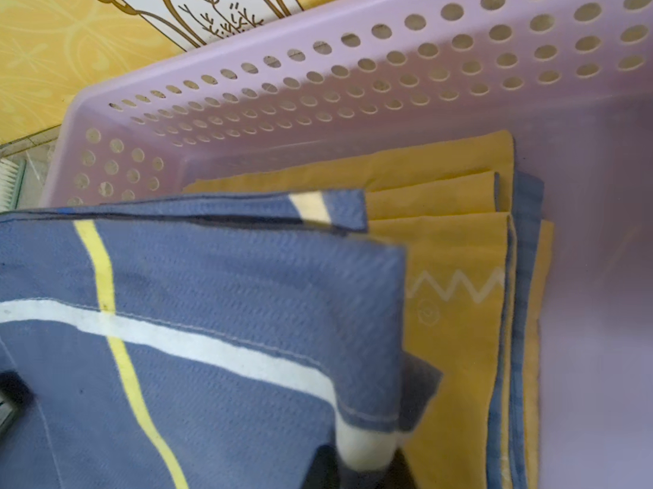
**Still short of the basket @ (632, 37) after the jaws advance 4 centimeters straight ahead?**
Yes.

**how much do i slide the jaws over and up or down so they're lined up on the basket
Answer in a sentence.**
I'd say 10.4 centimeters right and 8.4 centimeters up.

